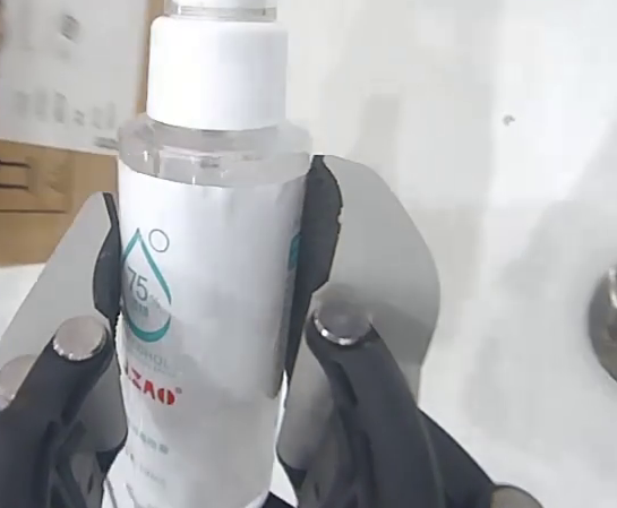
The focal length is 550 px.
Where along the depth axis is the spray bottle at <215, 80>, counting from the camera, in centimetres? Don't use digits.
Nine centimetres.

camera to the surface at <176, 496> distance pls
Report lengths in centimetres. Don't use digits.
Twelve centimetres.

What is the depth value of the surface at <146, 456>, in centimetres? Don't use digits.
Twelve centimetres.

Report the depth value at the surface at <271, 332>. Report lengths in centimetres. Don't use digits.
Eleven centimetres.

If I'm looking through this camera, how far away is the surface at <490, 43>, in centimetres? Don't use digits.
Twenty-two centimetres.

